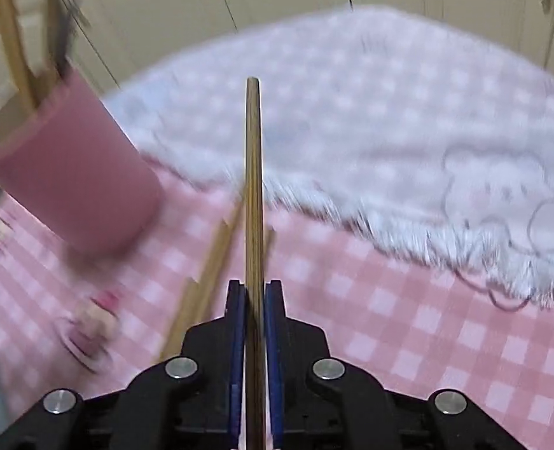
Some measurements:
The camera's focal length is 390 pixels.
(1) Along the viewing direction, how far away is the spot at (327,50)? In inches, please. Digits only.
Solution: 11.5
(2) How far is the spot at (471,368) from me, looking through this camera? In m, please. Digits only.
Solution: 0.158
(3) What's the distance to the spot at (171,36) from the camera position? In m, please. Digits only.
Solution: 1.084
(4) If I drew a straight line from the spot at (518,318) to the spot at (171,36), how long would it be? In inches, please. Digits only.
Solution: 47.2
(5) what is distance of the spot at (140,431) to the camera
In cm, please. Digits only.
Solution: 6.2
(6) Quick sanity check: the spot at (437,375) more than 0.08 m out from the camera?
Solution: Yes
